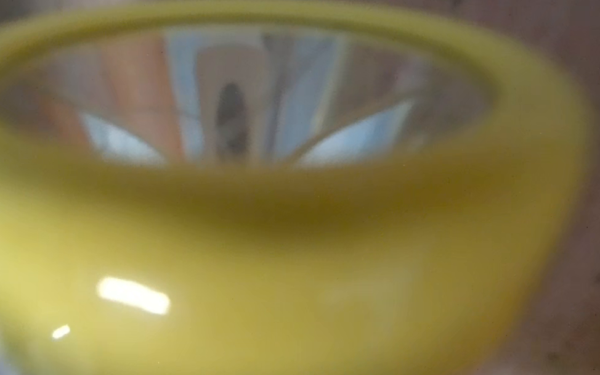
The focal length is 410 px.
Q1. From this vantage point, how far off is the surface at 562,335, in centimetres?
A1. It's about 7.8 centimetres away.

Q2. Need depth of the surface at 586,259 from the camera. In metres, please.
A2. It's 0.071 metres away.

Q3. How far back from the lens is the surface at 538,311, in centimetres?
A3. 7.6 centimetres from the camera.

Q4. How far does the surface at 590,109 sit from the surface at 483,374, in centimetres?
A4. Roughly 4.5 centimetres.

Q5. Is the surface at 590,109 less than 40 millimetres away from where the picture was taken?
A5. No.

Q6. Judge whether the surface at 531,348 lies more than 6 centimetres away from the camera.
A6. Yes.

